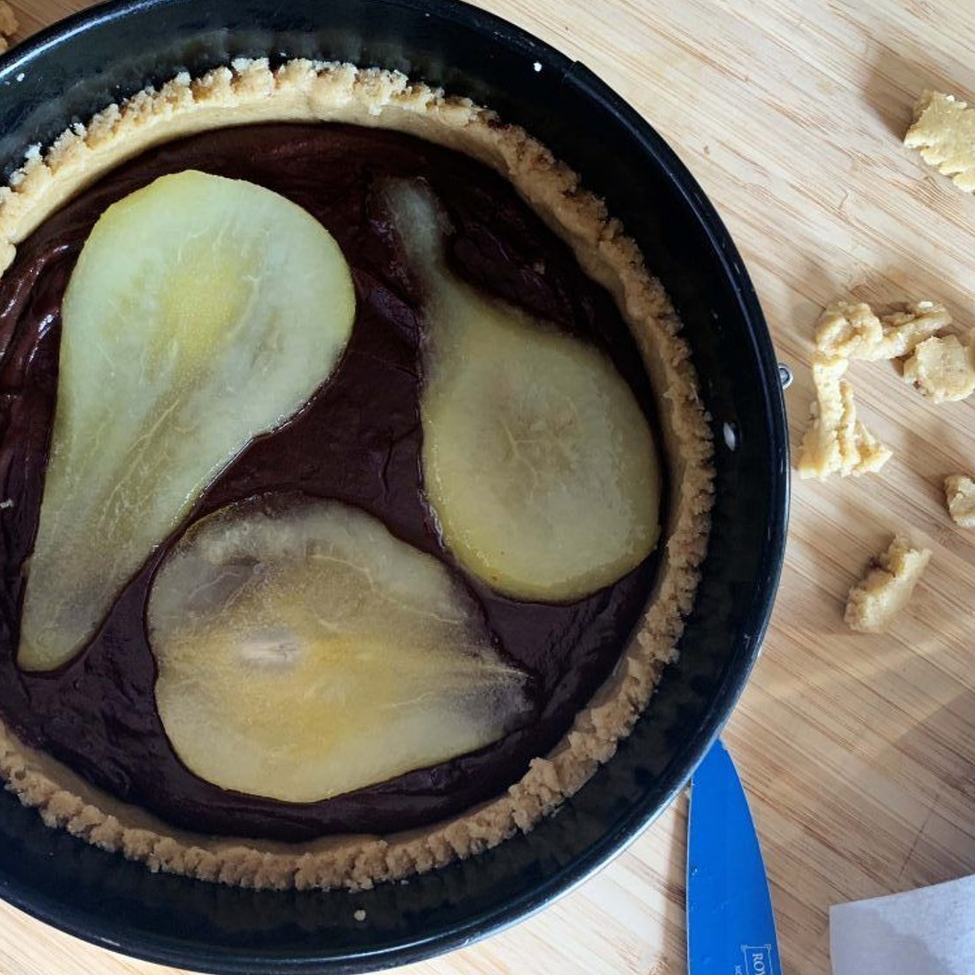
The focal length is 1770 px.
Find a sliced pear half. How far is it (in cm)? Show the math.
Location: (172, 380)
Endpoints: (21, 663), (271, 191)
Size in the image = sqrt((271 - 21)^2 + (663 - 191)^2) = 534 px
True size ≈ 12.9 cm
Depth = focal length * true size / size in the image = 1770 * 12.9 / 534 = 42.8 cm
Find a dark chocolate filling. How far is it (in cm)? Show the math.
Location: (292, 457)
Endpoints: (46, 749), (508, 184)
Size in the image = sqrt((508 - 46)^2 + (749 - 184)^2) = 730 px
True size ≈ 17.8 cm
Depth = focal length * true size / size in the image = 1770 * 17.8 / 730 = 43.2 cm
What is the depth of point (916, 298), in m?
0.45
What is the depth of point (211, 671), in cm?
43.0
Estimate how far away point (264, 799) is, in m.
0.43
